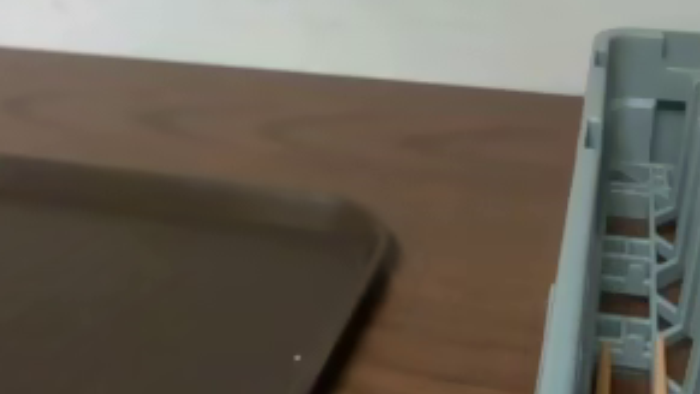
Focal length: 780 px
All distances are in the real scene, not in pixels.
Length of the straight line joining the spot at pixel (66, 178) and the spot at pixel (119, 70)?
Approximately 0.199 meters.

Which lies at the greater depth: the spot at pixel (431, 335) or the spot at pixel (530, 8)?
The spot at pixel (530, 8).

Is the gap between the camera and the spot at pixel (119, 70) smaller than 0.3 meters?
No.

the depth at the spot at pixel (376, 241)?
Approximately 0.426 meters.

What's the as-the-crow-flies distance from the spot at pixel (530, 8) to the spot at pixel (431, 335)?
Approximately 0.300 meters.

